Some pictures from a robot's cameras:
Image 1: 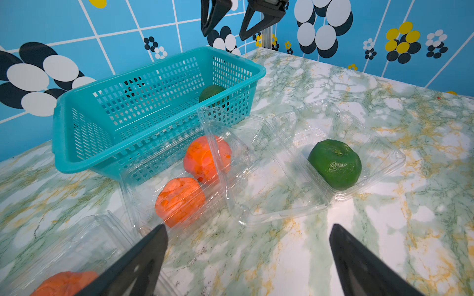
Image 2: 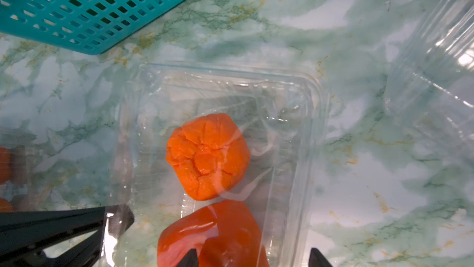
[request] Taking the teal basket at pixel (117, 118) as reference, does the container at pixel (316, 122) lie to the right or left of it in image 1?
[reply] right
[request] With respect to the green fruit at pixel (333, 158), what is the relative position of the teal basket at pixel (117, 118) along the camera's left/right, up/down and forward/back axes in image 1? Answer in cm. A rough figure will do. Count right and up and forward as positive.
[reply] -44, +7, +16
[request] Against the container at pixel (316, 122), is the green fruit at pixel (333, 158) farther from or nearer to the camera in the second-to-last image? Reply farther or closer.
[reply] closer
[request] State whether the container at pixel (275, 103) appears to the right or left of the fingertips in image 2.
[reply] right
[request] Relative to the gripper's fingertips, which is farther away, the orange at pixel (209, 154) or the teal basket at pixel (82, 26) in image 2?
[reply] teal basket
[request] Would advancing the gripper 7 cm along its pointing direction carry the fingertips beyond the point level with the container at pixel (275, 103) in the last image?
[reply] No
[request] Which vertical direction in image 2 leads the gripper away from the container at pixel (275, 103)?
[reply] down
